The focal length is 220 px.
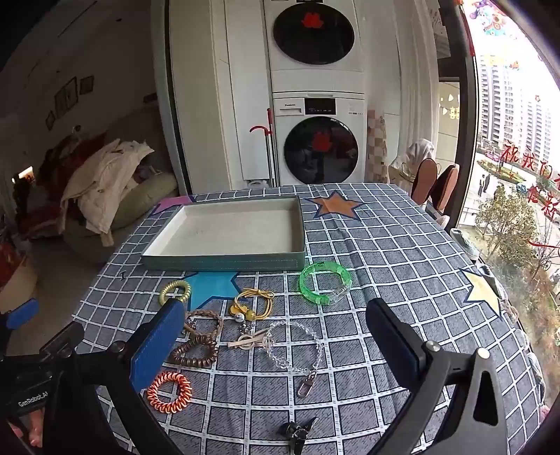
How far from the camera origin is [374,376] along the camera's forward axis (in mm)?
170

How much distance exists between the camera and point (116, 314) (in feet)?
0.946

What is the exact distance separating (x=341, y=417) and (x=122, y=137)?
2053mm

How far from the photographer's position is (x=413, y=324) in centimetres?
20.4

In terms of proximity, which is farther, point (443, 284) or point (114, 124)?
point (114, 124)

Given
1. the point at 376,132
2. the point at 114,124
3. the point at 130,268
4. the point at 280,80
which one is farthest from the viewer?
the point at 114,124

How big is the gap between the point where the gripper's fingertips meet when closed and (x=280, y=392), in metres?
0.127

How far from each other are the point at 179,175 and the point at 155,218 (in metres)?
0.733

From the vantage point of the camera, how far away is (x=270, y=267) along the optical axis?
0.326 m

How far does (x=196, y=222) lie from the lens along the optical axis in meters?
0.493

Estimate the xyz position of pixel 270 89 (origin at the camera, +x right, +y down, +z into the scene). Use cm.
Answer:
(-2.6, -93.1, 110.3)

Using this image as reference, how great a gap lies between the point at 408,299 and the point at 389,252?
96 millimetres

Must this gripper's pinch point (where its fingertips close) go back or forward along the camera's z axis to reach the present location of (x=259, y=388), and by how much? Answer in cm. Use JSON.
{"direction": "forward", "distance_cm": 5.4}

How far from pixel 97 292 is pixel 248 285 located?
0.347 metres

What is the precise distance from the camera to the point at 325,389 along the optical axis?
6.77 inches

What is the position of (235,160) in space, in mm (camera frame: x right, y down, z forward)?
(-231, -468, 1204)

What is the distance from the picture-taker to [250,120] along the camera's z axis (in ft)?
4.149

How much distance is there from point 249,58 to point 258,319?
1.444m

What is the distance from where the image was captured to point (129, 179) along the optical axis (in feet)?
3.274

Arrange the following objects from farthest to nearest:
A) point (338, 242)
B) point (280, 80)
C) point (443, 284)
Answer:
point (280, 80) → point (338, 242) → point (443, 284)

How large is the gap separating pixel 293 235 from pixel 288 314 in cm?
16.3

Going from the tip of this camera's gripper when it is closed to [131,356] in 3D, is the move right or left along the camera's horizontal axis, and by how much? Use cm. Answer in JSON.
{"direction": "left", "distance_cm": 5.3}

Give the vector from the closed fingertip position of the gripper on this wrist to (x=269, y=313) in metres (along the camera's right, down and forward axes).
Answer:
(-0.007, 0.058, 0.132)

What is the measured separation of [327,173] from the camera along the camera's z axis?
1.383 m

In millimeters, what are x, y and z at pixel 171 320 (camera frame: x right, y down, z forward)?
(-49, 38, 89)

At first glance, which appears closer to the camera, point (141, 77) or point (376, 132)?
point (376, 132)
